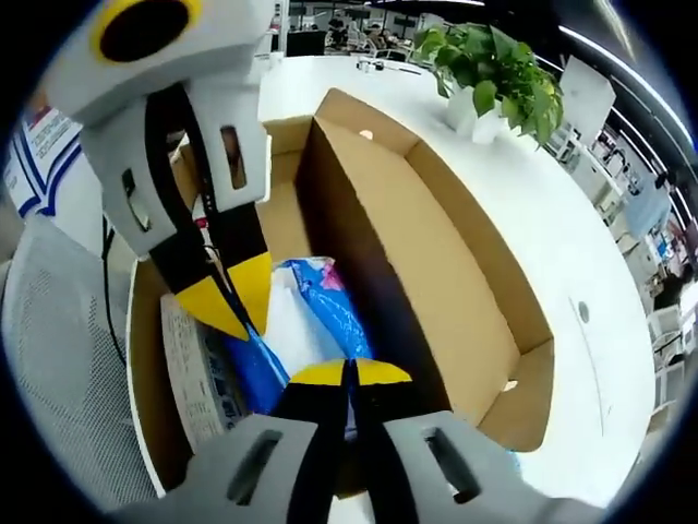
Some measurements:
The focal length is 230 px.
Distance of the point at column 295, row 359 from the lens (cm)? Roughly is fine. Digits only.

13

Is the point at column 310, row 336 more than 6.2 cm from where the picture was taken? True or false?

True

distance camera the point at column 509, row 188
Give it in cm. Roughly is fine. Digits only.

35

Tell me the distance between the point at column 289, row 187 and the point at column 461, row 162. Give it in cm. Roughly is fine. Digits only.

31

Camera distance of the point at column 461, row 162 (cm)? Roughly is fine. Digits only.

36

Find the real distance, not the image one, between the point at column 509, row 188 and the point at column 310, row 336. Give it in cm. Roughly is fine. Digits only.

43

